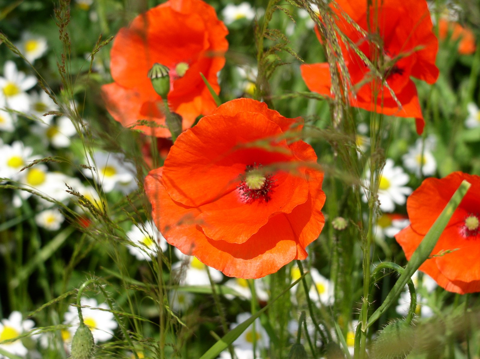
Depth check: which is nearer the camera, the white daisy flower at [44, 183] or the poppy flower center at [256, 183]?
The poppy flower center.
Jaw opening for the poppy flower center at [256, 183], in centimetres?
1.7 cm.
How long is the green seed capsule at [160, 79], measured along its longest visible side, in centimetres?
1.6 cm.
